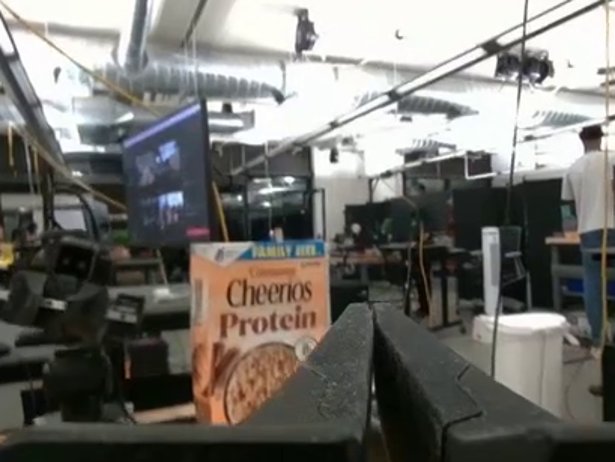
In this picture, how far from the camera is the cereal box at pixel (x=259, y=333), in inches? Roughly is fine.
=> 29
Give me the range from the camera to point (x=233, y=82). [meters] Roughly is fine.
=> 4.60
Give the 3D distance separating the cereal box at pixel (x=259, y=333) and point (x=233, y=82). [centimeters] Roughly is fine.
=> 421
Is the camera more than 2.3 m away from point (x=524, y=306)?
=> yes
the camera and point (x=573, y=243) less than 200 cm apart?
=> no
